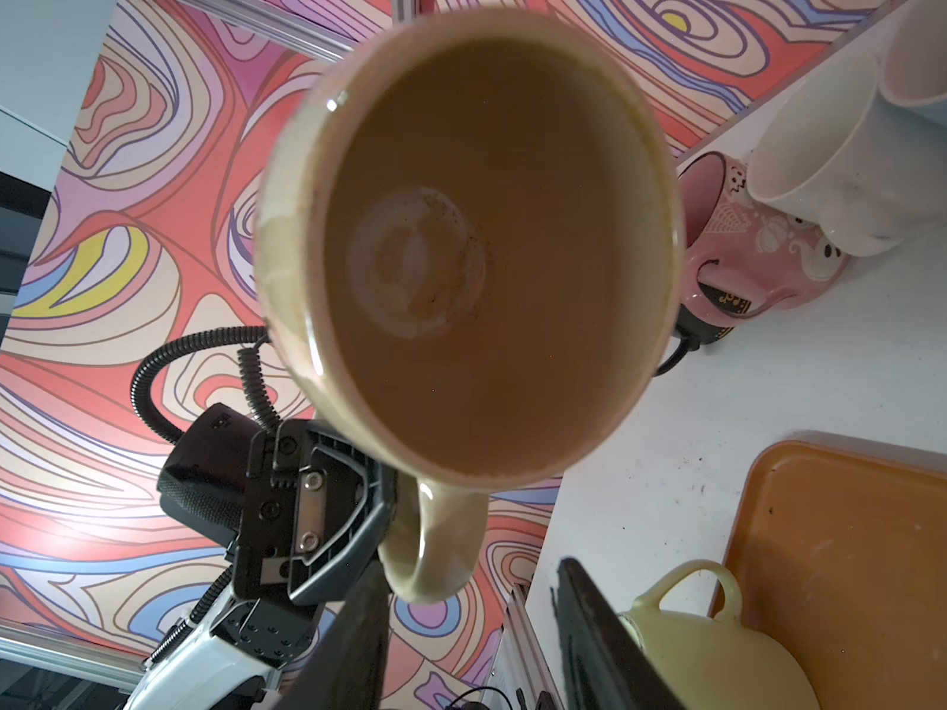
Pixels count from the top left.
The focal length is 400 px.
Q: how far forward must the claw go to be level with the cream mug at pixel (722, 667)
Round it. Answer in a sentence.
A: The remaining forward travel before the fingers are even with the cream mug at pixel (722, 667) is 8cm.
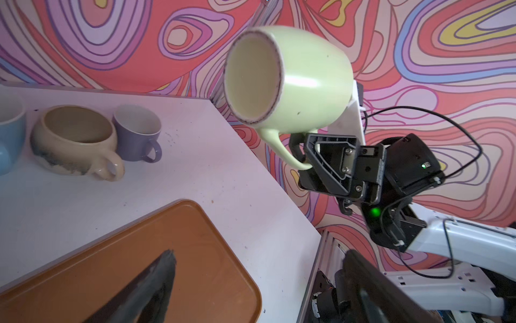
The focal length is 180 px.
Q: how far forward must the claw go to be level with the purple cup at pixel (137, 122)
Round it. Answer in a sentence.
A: The remaining forward travel before the fingers are even with the purple cup at pixel (137, 122) is 34cm.
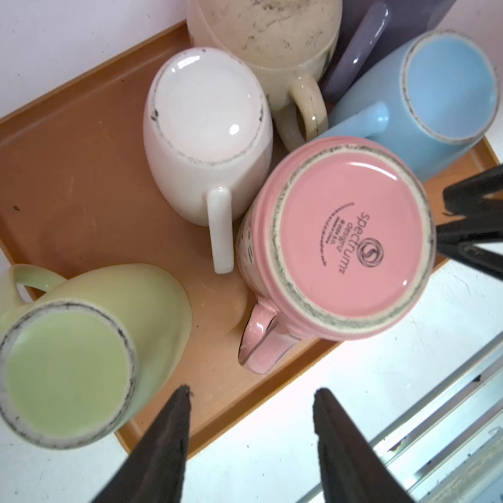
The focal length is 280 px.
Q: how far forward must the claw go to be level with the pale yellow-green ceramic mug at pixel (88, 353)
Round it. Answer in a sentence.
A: The remaining forward travel before the fingers are even with the pale yellow-green ceramic mug at pixel (88, 353) is 2cm.
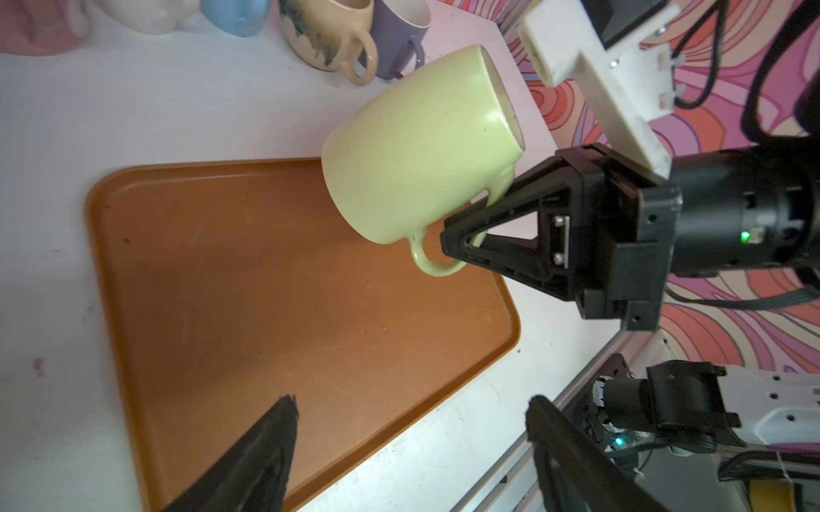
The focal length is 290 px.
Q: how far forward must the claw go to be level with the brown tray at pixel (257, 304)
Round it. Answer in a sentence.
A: The remaining forward travel before the fingers are even with the brown tray at pixel (257, 304) is 14cm.
